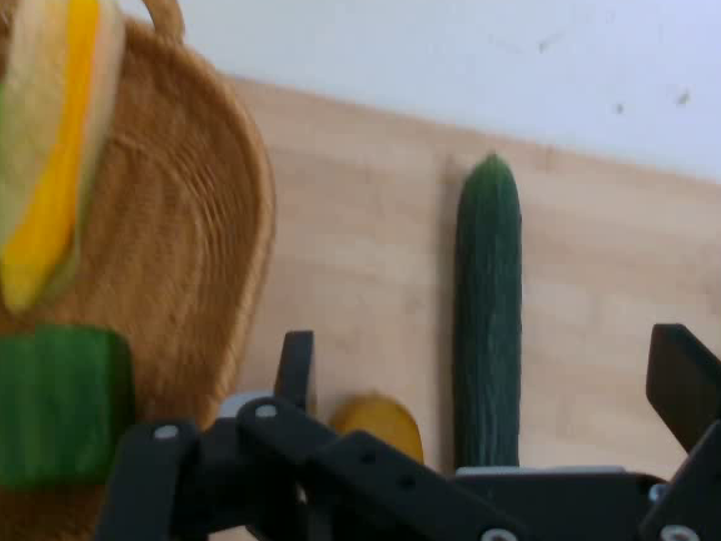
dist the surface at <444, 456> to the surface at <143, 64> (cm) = 28.4
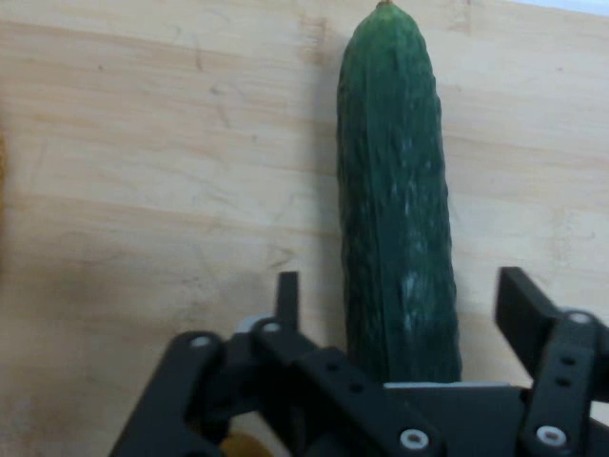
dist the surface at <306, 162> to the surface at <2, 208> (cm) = 12.0
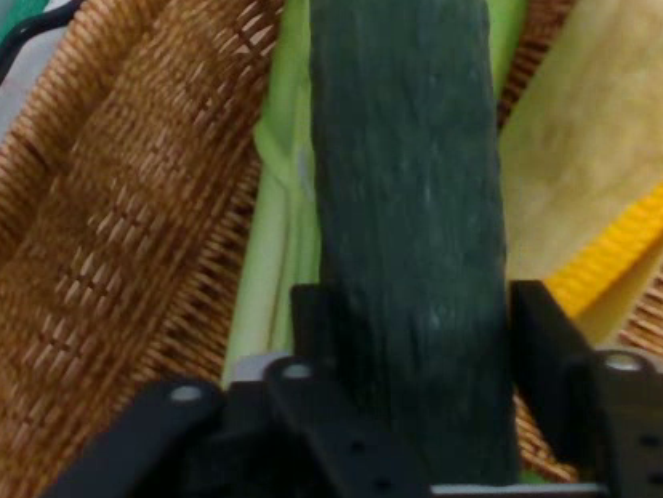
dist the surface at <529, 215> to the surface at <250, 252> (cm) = 7.8
